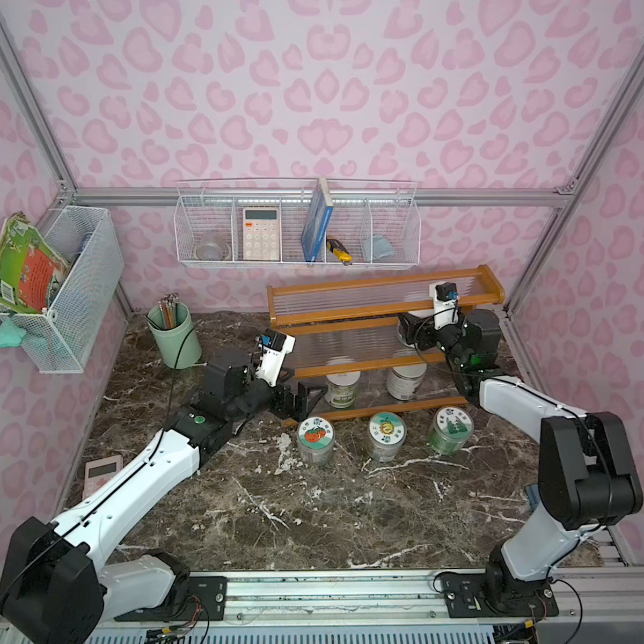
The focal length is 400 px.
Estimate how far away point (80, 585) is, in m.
0.395
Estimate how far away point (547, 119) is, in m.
0.863
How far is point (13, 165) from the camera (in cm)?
79.5
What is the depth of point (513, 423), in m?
0.616
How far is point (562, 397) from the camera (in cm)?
105.7
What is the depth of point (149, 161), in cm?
92.7
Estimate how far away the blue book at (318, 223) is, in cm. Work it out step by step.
True size ~ 18.1 cm
Edge pixels: (308, 261), (328, 185)
Size in the image = sqrt((328 - 308)**2 + (261 - 185)**2) = 79 px
Depth = focal length * true size / size in the image = 400 * 18.1 / 79 = 91.6 cm
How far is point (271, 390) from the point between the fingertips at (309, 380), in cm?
10.9
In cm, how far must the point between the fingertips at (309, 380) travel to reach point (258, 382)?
12.1
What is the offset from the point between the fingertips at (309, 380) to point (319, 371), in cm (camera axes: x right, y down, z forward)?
2.4, -1.0, 11.8
